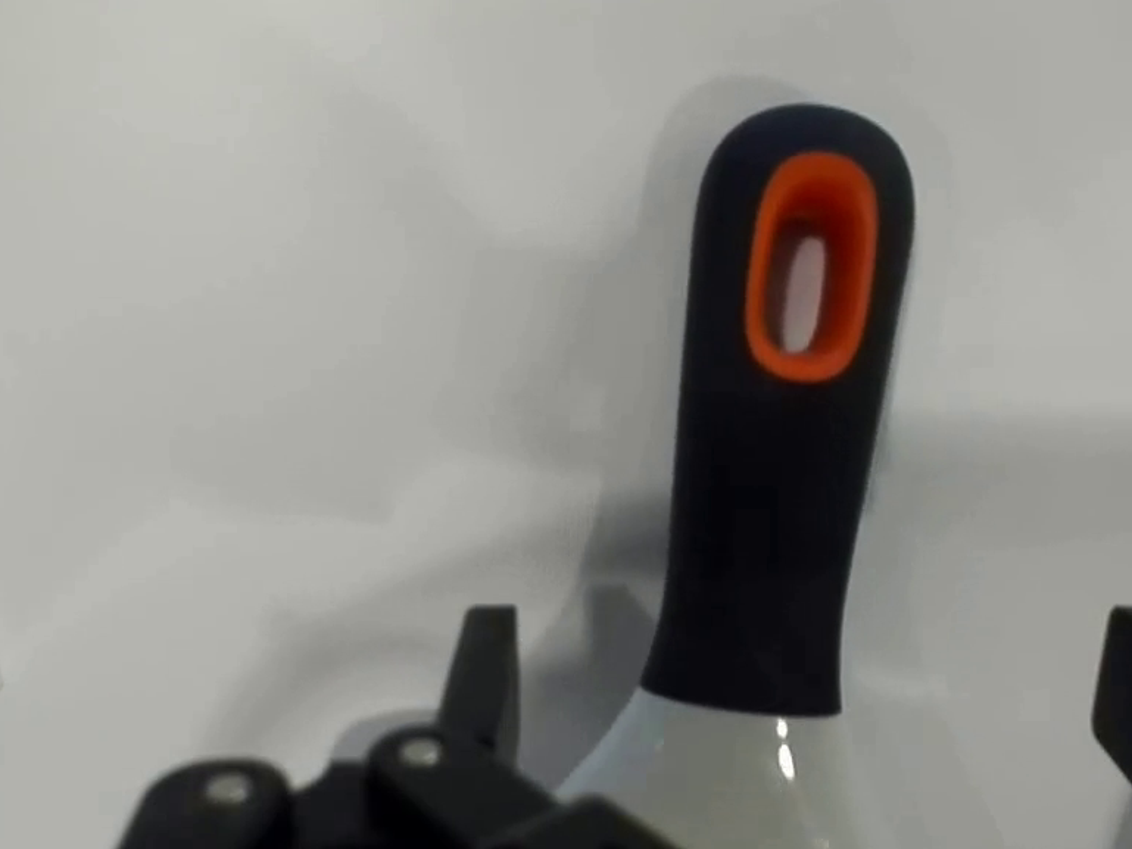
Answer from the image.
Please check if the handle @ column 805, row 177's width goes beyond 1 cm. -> yep
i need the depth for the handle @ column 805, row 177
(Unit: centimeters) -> 17.8 cm
